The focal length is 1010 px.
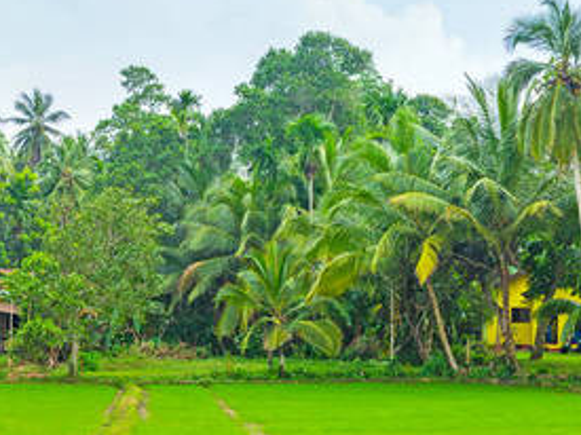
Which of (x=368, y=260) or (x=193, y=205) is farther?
(x=193, y=205)

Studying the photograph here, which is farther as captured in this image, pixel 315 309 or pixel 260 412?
pixel 315 309

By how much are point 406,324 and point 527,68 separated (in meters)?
9.26

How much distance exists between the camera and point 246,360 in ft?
109

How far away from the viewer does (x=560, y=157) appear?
73.4 ft

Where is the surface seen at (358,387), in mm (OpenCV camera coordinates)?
(1517, 3775, 22366)

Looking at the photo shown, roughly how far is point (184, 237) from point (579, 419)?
2490cm

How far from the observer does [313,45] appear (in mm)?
48996

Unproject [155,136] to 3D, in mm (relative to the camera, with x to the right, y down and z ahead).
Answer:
(-5845, -3555, 44775)

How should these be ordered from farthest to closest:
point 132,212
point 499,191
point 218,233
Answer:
point 218,233
point 132,212
point 499,191

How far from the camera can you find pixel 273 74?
4875cm

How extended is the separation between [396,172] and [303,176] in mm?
11251

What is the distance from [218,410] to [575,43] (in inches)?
466

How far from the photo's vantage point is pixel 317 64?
48.6m

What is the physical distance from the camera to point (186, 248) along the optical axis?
34531 millimetres

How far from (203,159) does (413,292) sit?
740 inches

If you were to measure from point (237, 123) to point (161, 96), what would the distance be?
195 inches

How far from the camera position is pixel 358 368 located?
84.2 ft

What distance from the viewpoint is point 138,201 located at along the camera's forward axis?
88.1 feet

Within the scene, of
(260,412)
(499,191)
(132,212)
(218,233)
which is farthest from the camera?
(218,233)

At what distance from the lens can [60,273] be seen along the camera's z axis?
2489cm

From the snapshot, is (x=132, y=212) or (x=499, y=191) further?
(x=132, y=212)

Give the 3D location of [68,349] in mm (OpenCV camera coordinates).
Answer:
(-6239, 3742, 29239)
